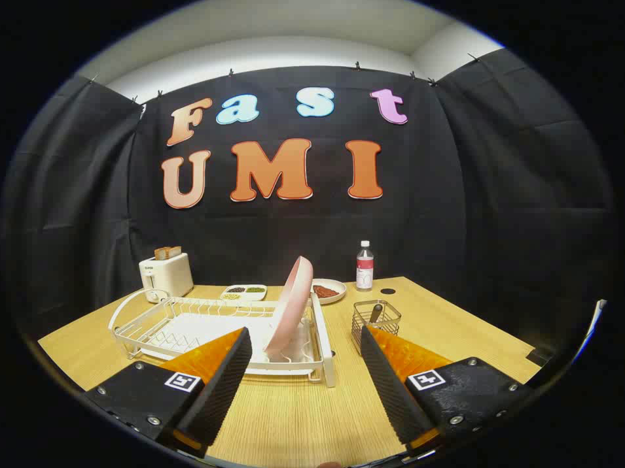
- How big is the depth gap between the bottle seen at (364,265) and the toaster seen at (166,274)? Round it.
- 6 in.
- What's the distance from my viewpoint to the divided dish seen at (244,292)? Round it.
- 27 in.
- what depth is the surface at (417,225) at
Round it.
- 36 in.
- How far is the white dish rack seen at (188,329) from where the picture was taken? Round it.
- 16 in.
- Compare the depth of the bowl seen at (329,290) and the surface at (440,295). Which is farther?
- The surface at (440,295).
